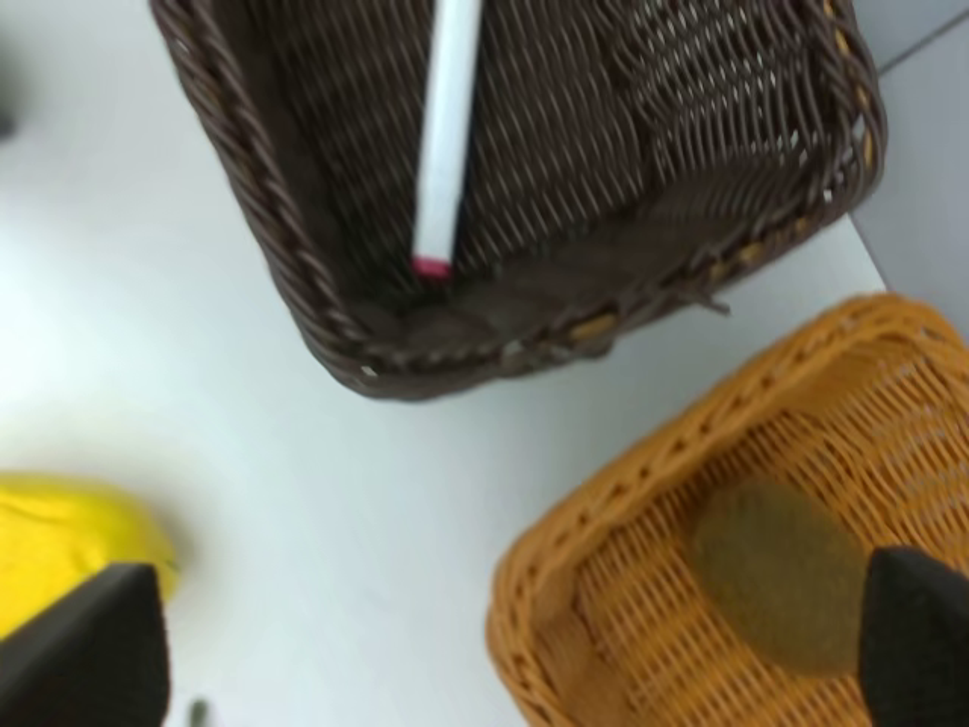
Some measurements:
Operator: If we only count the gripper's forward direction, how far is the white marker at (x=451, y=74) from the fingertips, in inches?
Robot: about 9.9 inches
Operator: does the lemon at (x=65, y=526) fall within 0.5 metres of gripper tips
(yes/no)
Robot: yes
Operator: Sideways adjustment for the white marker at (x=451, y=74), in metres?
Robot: 0.015 metres left
